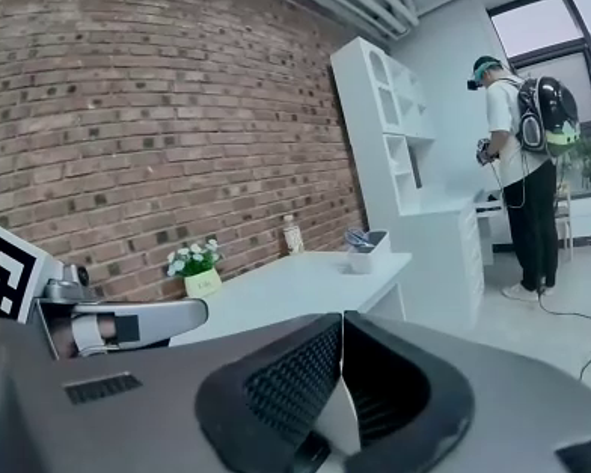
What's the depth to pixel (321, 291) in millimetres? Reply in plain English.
That's 604 millimeters.
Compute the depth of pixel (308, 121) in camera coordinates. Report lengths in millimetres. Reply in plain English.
Depth: 1222 millimeters.
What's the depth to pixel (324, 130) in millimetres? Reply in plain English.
1301 millimeters.
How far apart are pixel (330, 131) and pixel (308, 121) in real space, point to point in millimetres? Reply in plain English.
About 186 millimeters apart.
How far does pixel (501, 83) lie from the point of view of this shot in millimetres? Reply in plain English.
Its depth is about 738 millimeters.
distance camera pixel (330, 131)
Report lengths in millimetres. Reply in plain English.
It's roughly 1329 millimeters from the lens.
